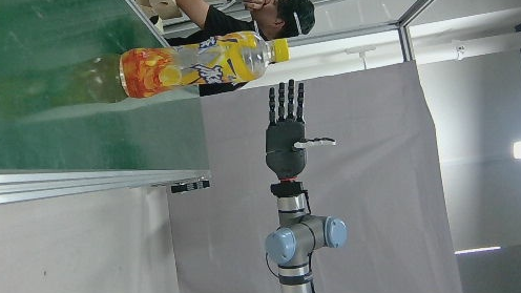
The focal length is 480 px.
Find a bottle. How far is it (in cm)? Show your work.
Pixel: (236, 57)
Endpoints: (201, 43), (207, 83)
Size in the image = √((207 − 201)² + (83 − 43)²) = 40 px
Actual size ≈ 5.7 cm
Depth = focal length × actual size / size in the image = 480 × 5.7 / 40 = 68.4 cm
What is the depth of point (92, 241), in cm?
97.0
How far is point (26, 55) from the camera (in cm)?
36.8
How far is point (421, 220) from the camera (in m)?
1.589
